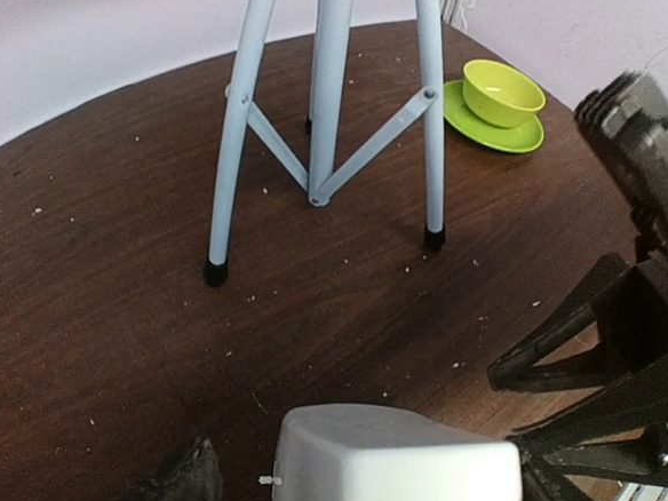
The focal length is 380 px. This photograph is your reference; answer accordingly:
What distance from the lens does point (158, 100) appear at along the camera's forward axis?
43.8 centimetres

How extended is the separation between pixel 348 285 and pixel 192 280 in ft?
0.420

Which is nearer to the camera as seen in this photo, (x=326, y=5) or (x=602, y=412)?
(x=602, y=412)

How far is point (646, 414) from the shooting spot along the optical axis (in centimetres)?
8.2

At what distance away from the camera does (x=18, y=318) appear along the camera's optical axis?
0.262 meters

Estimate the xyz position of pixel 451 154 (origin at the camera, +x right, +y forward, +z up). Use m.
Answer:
(0.132, 0.415, 0.109)

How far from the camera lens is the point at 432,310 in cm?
30.4

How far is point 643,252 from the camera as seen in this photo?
0.136m

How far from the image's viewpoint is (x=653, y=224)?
86 mm

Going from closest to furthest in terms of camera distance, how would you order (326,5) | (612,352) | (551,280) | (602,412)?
(602,412) < (612,352) < (326,5) < (551,280)

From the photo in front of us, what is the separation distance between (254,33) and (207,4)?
40.9cm

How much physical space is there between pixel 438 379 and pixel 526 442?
0.541 feet

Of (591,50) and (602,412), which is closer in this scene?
(602,412)

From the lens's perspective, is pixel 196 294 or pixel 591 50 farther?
pixel 591 50

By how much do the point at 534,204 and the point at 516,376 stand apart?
0.295 m

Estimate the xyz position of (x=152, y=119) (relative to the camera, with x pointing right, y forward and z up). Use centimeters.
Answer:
(-22.0, 41.5, 15.9)

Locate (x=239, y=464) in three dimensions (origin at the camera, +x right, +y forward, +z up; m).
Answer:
(-0.065, 0.226, -0.143)

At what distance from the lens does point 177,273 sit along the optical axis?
30.3 cm

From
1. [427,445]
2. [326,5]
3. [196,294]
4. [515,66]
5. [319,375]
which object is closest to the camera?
[427,445]

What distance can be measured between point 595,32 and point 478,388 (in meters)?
0.610

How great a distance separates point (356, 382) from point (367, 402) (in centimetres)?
1.7

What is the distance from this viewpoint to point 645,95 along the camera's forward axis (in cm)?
6.9

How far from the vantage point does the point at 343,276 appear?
0.315 meters
